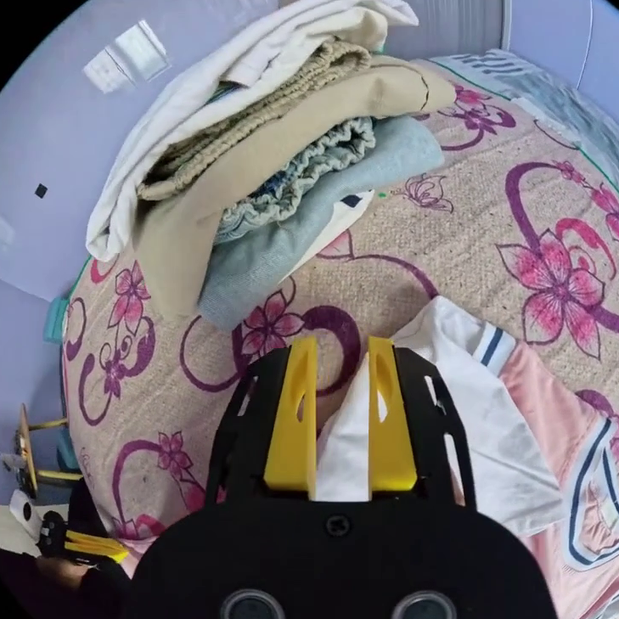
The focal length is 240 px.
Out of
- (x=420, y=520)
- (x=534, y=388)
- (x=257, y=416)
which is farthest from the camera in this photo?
(x=534, y=388)

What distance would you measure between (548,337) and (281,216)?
0.240 meters

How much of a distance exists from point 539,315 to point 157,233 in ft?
1.014

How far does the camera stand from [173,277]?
0.150 meters

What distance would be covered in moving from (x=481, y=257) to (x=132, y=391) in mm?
433

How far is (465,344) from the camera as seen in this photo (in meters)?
0.159

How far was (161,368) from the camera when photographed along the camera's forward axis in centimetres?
26.0

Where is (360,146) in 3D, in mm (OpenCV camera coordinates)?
(36, -133, 168)

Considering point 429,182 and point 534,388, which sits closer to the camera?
point 534,388

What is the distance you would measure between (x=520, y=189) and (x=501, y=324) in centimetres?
18.0

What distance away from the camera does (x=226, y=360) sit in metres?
0.237

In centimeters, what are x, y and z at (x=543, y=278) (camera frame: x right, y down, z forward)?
(21.6, -3.9, 15.4)

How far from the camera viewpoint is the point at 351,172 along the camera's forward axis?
16.5cm

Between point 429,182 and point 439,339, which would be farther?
point 429,182

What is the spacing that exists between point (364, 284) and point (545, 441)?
21.6cm

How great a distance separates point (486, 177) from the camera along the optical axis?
0.208m

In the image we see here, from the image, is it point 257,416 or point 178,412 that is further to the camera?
point 178,412

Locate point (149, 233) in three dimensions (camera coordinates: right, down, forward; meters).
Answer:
(-0.118, -0.058, 0.153)

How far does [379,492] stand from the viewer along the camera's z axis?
0.051 m

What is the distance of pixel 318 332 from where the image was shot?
214 millimetres

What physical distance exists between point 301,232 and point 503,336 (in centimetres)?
17.9

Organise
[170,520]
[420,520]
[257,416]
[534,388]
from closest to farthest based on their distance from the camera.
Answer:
[420,520] < [257,416] < [534,388] < [170,520]

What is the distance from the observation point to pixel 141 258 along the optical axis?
161 mm
